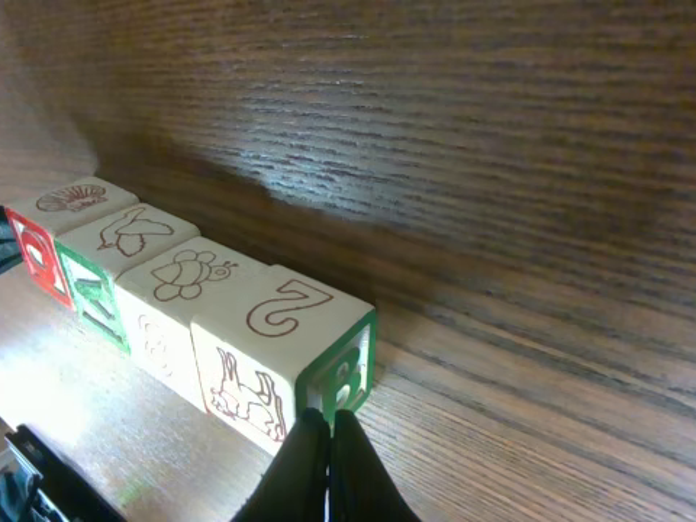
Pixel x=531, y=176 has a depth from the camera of 7.7 cm.
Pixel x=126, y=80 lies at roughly 12.8 cm from the camera.
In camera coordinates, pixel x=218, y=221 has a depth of 13.1 cm.
